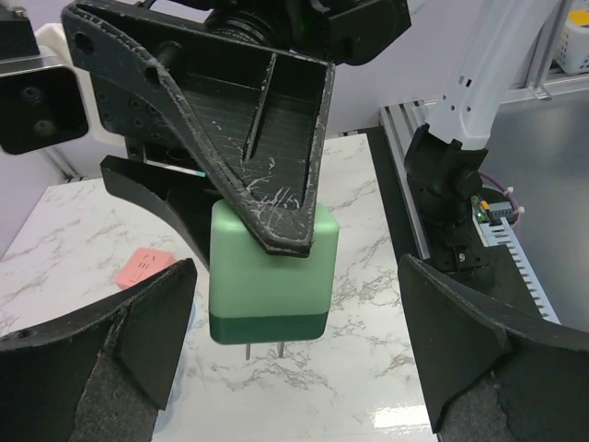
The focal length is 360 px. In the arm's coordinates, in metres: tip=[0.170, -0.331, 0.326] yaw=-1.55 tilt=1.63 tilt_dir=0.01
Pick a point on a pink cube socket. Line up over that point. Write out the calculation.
Pink cube socket: at (148, 261)
Where the gripper would land: (295, 267)
Offset right in the image ~ -0.252 m
Offset up in the image ~ 0.197 m
Image right, in the arm's axes = (cos(yaw), sin(yaw)) = (cos(-1.55), sin(-1.55)) = (0.021, -1.000)
Image up, in the arm's axes = (-sin(yaw), cos(yaw)) = (1.000, 0.021)
Move = offset right * image right + offset up * image up = -0.252 * (0.021, -1.000) + 0.197 * (1.000, 0.021) = (0.192, 0.256) m
New position = tip + move = (0.170, -0.331) + (0.192, 0.256) = (0.362, -0.075) m
Length of the move = sqrt(0.192**2 + 0.256**2) = 0.320 m
Lined up already (within 0.02 m)? 0.320 >= 0.02, so no
